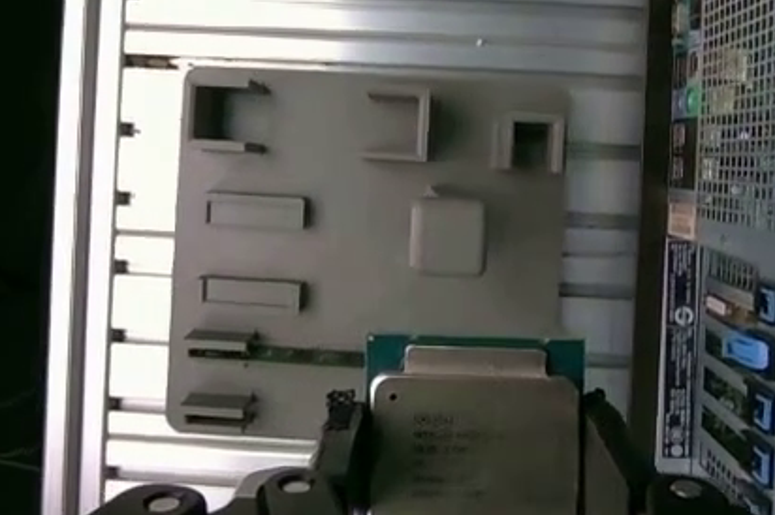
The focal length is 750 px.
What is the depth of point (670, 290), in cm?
40.3
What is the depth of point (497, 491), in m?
0.152
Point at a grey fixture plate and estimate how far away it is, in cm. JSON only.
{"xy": [303, 243], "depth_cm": 41.9}
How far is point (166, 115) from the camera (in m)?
0.429
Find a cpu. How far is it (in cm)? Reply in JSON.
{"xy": [473, 457], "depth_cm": 15.2}
